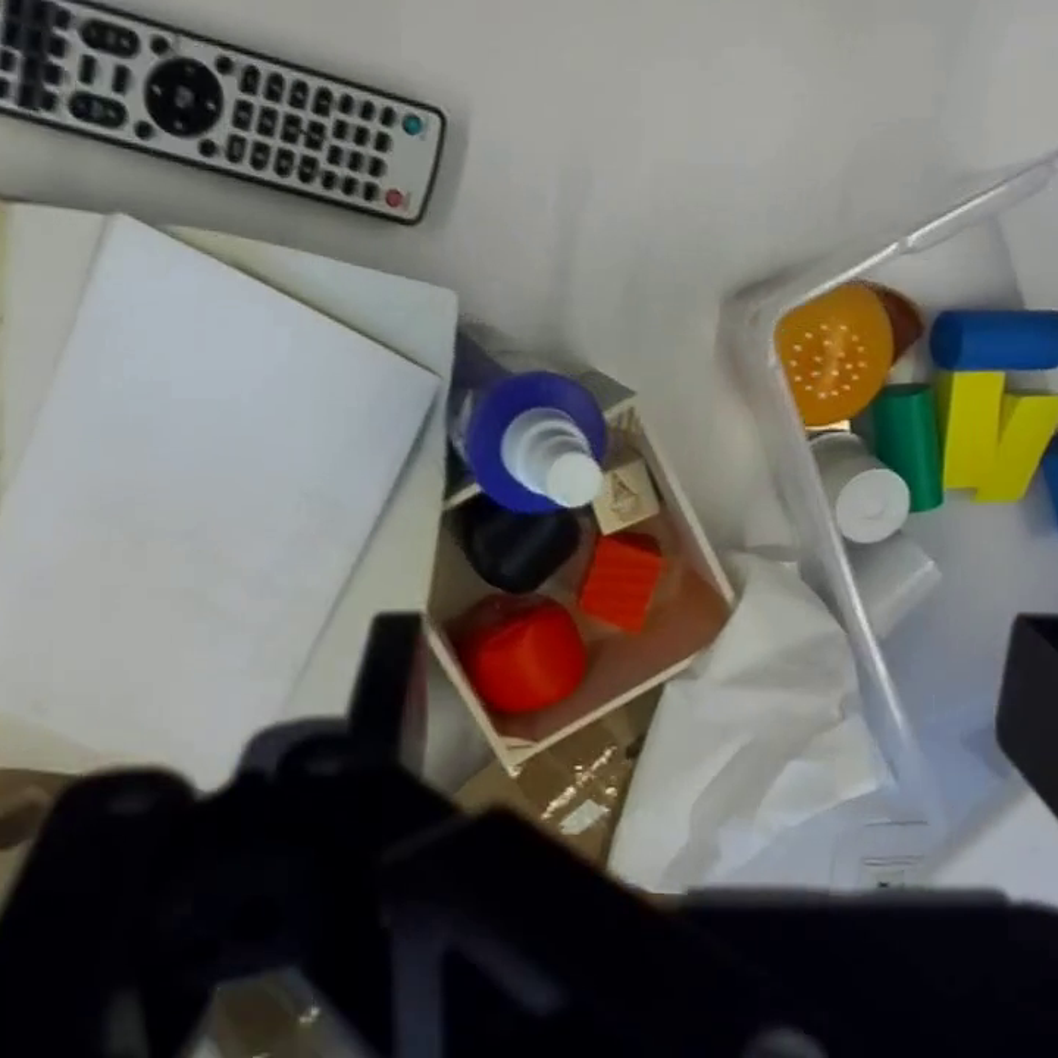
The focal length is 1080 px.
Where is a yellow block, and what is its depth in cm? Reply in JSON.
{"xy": [1032, 409], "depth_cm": 54.2}
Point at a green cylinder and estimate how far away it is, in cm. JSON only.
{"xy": [907, 450], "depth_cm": 52.6}
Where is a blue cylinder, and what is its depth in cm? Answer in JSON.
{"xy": [1005, 340], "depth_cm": 51.6}
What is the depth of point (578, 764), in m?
0.531
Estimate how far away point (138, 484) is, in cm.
44.0
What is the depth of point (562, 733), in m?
0.507
